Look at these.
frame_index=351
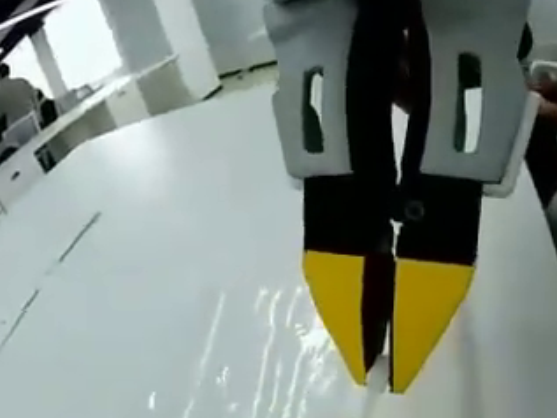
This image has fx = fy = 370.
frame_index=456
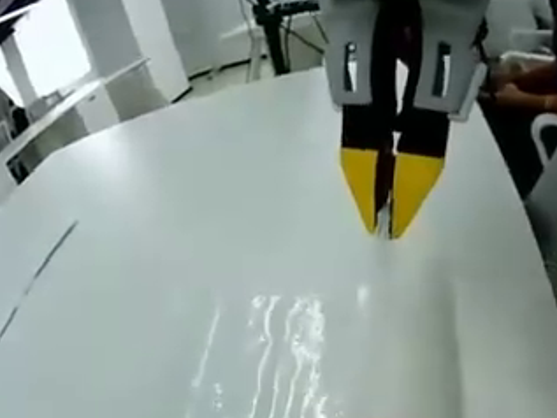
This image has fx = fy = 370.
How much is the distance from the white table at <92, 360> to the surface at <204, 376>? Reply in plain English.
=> roughly 126 millimetres
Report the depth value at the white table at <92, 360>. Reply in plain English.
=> Roughly 280 millimetres.
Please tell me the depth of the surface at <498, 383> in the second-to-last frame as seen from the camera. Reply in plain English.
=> I'd estimate 160 millimetres.
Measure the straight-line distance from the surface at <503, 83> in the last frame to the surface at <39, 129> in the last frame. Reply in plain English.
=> Close to 2917 millimetres.
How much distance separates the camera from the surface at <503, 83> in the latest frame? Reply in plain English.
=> I'd say 891 millimetres.
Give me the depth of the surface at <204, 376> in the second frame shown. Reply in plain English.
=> 233 millimetres from the camera.
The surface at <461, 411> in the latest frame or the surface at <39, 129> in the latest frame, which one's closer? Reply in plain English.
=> The closer one is the surface at <461, 411> in the latest frame.
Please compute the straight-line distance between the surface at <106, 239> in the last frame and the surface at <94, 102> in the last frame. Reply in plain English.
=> They're about 2988 millimetres apart.
